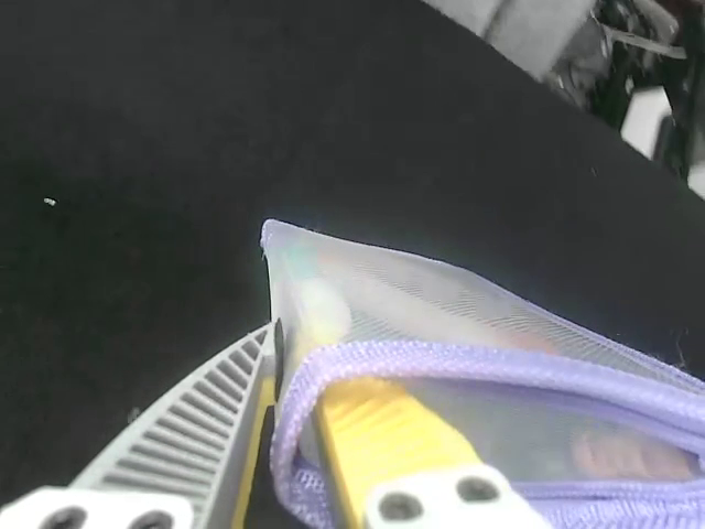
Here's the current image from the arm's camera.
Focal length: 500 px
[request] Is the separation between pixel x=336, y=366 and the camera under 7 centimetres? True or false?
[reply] False.
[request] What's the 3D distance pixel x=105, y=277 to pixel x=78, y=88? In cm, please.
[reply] 11.1 centimetres.
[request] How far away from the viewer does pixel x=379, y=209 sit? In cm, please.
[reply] 31.7 centimetres.
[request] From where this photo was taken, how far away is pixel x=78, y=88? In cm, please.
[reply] 28.6 centimetres.
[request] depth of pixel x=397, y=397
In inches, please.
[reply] 4.2 inches.
